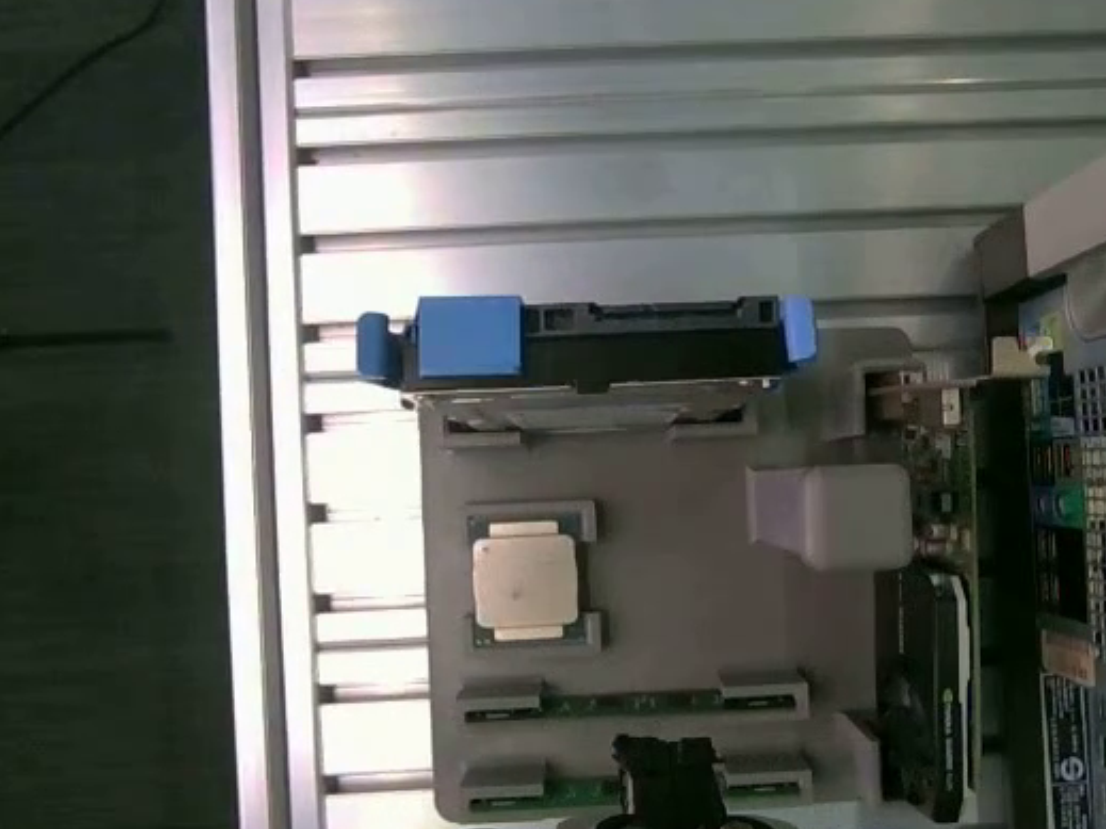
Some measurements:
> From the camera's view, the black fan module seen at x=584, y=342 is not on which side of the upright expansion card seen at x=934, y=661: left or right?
right
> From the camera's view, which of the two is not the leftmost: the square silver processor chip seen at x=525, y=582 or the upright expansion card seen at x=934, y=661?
the upright expansion card
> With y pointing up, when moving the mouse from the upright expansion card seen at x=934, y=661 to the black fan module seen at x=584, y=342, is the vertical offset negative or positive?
positive
